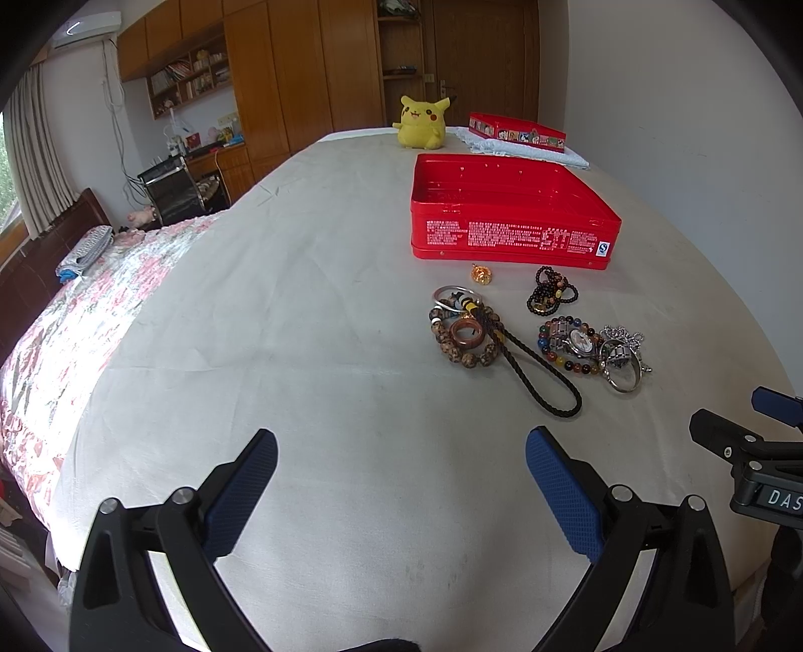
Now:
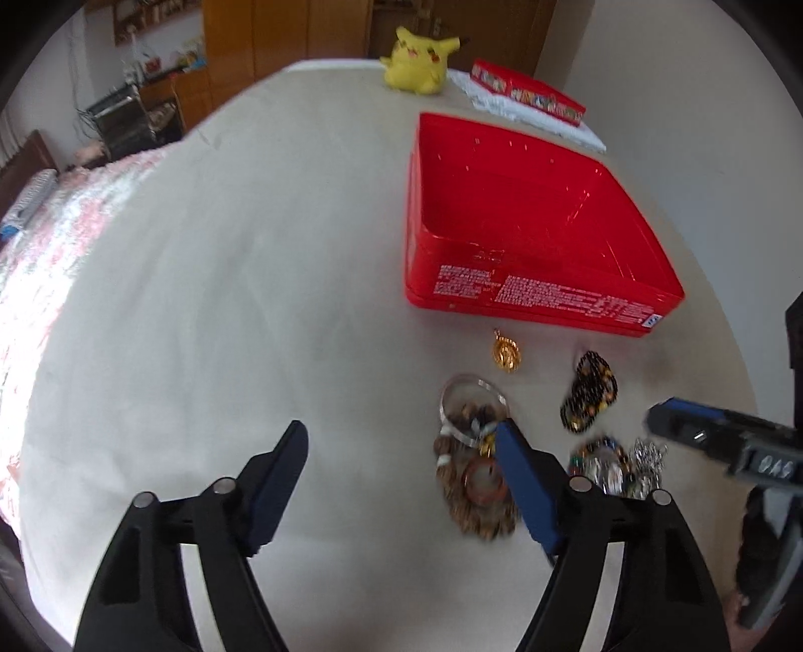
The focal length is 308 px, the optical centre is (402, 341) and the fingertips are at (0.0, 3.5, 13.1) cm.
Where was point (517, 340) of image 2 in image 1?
[489, 268]
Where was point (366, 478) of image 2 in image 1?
[384, 336]
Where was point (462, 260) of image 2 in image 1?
[438, 215]
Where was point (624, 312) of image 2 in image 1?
[570, 242]
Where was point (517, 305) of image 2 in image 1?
[485, 246]
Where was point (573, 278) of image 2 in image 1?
[516, 217]
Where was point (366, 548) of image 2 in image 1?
[382, 373]
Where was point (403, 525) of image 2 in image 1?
[409, 359]
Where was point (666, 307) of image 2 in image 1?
[608, 233]
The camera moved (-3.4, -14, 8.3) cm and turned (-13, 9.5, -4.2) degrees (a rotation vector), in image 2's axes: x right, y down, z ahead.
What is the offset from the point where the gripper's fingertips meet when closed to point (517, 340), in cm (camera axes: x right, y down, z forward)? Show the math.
Same point in image 1: (489, 268)
Lens distortion: small
Corrected for the turn = (489, 268) rotated by (13, -9.5, 4.2) degrees = (448, 198)
Parallax in y = 198 - 340 = -142 px
Pixels from centre = 198 - 341 = -143 px
Depth = (focal length * move down - pixels from centre * move ahead) / parallax = (308 * (-14) - (-143) * 8.3) / (-142) = (-4312 - (-1186.9)) / (-142) = -3125.1 / (-142) = 22.0 cm
Right of the camera ≈ 8.6 cm
Down from the camera ≈ 0.0 cm
Offset = (right, down, depth) - fingertips = (8.6, 0.0, 22.0) - (0.0, 3.5, 13.1) = (8.6, -3.5, 8.9) cm
Would closing now pinch that exact spot? no
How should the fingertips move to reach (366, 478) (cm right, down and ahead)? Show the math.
Same point in image 1: (384, 336)
Lens distortion: small
Corrected for the turn = (384, 336) rotated by (13, -9.5, 4.2) degrees = (333, 260)
Parallax in y = 260 - 478 = -218 px
Pixels from centre = 260 - 341 = -81 px
Depth = (focal length * move down - pixels from centre * move ahead) / parallax = (308 * (-14) - (-81) * 8.3) / (-218) = (-4312 - (-672.3)) / (-218) = -3639.7 / (-218) = 16.7 cm
Right of the camera ≈ -2.1 cm
Down from the camera ≈ 8.1 cm
Offset = (right, down, depth) - fingertips = (-2.1, 8.1, 16.7) - (0.0, 3.5, 13.1) = (-2.1, 4.6, 3.6) cm
Would closing now pinch that exact spot? no
